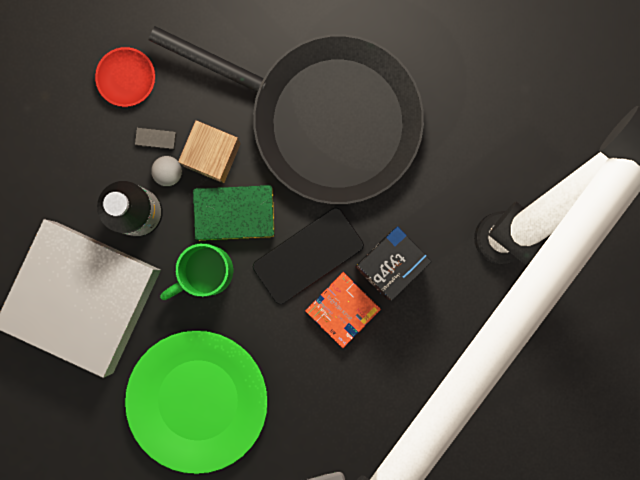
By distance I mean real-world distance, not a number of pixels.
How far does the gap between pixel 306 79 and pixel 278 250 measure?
0.822ft

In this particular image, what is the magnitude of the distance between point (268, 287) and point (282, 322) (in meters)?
0.06

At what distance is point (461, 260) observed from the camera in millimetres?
1522

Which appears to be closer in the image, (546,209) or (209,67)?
(546,209)

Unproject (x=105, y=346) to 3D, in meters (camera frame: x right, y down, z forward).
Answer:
(-0.293, 0.146, 1.447)

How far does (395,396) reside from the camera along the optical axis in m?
1.51

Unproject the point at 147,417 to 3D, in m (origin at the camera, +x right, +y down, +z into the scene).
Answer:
(-0.245, 0.252, 1.502)

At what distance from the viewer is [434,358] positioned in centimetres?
151.7

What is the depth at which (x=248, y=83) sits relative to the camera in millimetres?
1486

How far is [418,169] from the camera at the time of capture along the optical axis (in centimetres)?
152.7

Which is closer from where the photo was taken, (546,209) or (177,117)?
(546,209)

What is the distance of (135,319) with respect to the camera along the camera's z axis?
149.5 cm

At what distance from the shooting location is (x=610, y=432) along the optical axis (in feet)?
4.96

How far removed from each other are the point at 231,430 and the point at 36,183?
0.45m

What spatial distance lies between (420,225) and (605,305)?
0.29 meters

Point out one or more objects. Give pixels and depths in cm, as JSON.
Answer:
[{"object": "bottle", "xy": [129, 209], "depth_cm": 137.2}]

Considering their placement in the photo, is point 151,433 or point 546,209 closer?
point 546,209

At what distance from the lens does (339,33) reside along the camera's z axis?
1.53 metres
